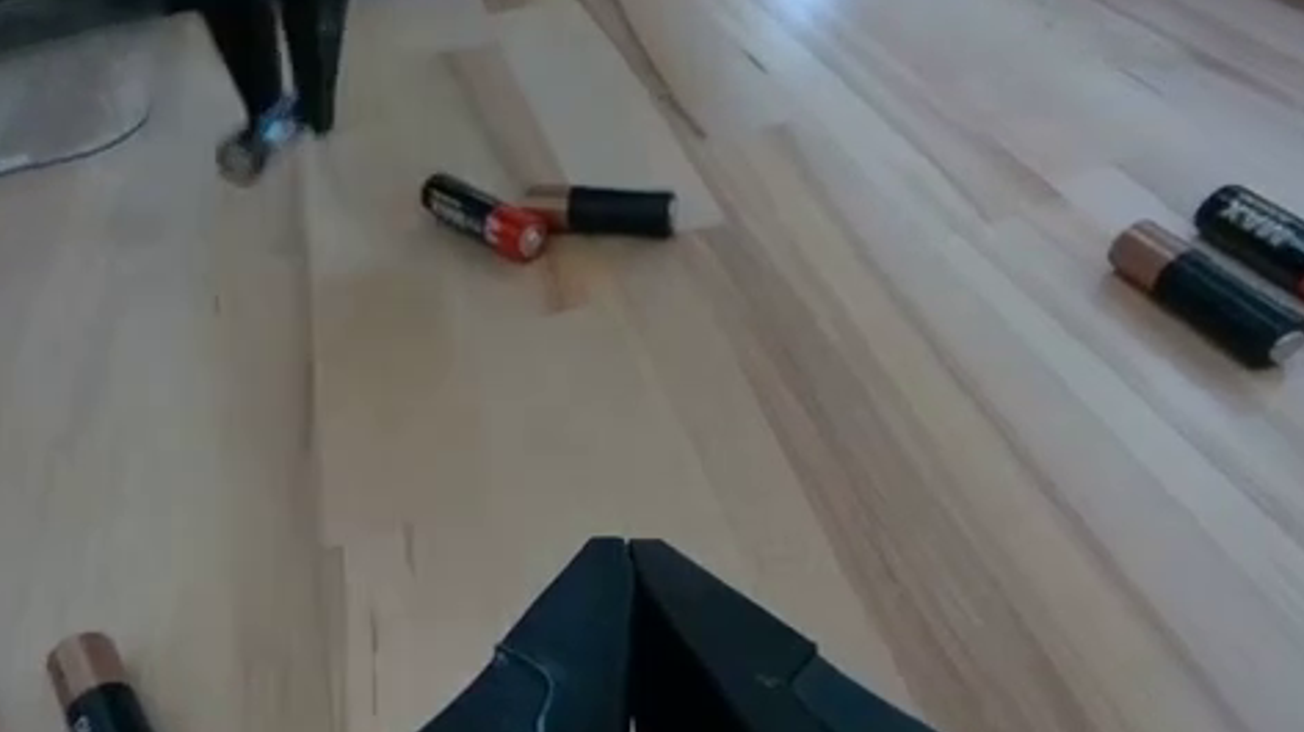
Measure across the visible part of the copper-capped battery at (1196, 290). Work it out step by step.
Real size: about 4.9 cm
Edge pixels: (1116, 238), (1292, 352)
Size in the image = sqrt((1292 - 1116)^2 + (352 - 238)^2) = 210 px
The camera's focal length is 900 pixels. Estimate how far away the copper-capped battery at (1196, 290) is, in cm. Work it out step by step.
Distance = focal length * real size / size in the image = 900 * 4.9 / 210 = 21.0 cm
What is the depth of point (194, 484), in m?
0.23
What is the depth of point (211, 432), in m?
0.25
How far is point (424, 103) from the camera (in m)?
0.37
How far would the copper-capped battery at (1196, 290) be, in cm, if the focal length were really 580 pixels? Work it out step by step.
Distance = focal length * real size / size in the image = 580 * 4.9 / 210 = 13.5 cm
